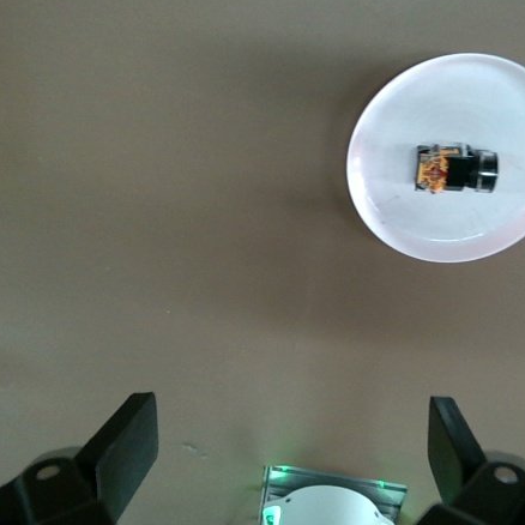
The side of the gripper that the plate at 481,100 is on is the right.
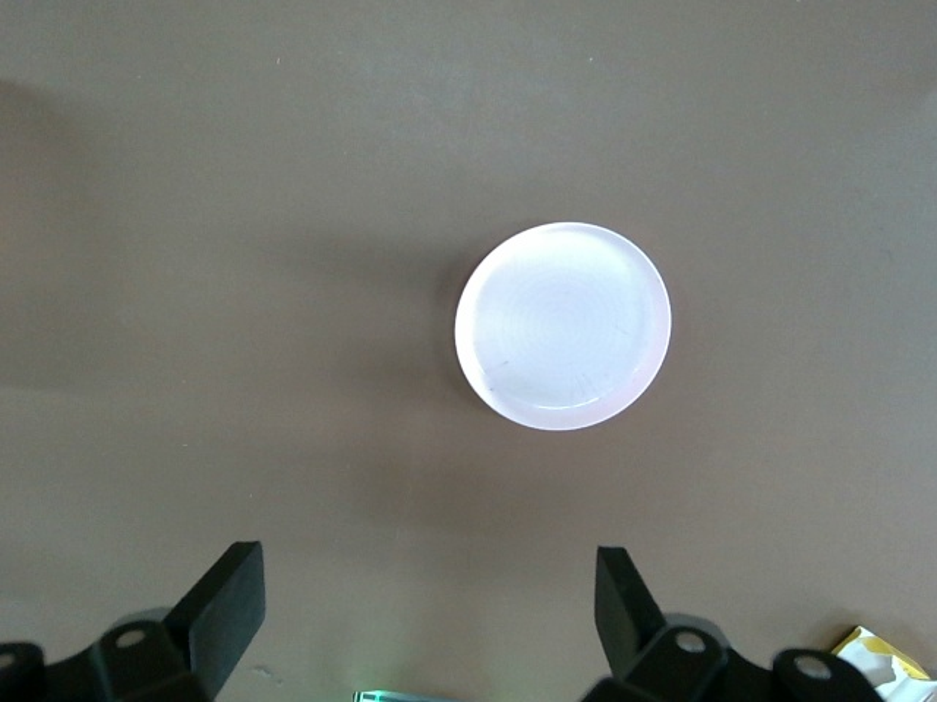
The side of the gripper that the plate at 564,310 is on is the right.
